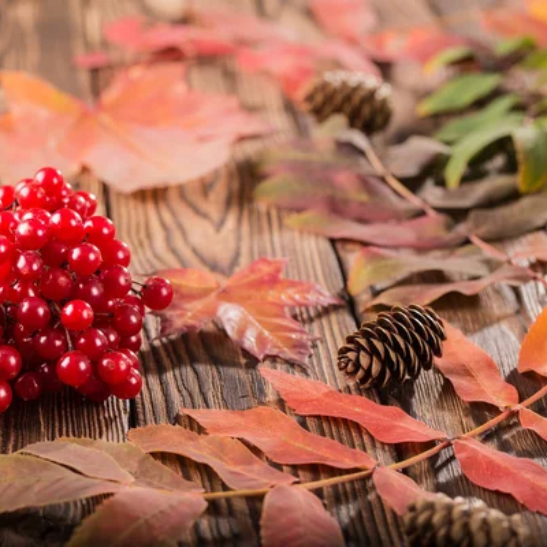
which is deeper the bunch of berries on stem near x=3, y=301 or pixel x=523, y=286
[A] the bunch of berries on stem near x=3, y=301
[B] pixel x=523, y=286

[B]

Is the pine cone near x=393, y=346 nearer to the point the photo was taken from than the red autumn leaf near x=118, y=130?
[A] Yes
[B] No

[A]

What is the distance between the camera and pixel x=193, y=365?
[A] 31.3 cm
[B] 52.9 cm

[B]

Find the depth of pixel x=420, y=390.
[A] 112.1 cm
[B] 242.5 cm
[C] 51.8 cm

[C]

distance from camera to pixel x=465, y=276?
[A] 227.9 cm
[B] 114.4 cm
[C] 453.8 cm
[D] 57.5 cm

[D]

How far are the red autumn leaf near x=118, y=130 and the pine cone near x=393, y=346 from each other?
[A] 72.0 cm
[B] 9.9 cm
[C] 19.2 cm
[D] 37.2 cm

[C]

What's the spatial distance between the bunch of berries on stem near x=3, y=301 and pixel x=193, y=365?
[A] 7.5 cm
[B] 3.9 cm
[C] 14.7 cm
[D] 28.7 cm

[A]

